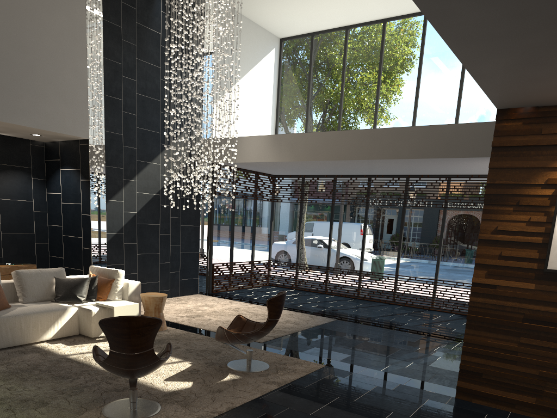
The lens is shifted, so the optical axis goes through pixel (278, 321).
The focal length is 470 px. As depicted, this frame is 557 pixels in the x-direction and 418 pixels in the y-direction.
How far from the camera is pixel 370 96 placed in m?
10.2

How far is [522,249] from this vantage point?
171 inches

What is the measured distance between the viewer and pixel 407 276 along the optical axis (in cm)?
1025

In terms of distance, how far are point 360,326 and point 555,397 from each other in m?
3.91

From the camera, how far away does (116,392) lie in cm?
446

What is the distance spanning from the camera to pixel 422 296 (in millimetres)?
10122

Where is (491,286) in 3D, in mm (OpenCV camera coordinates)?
(2057, -340, 4531)

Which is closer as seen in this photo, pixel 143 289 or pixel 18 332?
pixel 18 332

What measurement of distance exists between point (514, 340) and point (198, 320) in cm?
481

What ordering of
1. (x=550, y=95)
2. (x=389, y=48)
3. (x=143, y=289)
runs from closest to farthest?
(x=550, y=95), (x=143, y=289), (x=389, y=48)

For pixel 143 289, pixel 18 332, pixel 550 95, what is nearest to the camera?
pixel 550 95

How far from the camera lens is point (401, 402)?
4660 mm

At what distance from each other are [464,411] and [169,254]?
6706 millimetres

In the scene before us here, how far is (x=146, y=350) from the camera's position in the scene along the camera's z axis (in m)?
3.71

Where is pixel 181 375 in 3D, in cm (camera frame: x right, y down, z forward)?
(-104, 57, 504)

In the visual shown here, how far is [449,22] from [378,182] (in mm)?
7980

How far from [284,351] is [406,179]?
18.8 ft

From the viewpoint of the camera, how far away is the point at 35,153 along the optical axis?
820 centimetres

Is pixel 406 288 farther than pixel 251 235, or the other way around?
pixel 251 235

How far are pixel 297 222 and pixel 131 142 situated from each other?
15.2ft

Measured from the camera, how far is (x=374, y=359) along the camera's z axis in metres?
6.11

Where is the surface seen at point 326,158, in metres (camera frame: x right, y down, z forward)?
(0.86, -2.95, 8.49)

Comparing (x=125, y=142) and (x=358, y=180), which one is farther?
(x=358, y=180)
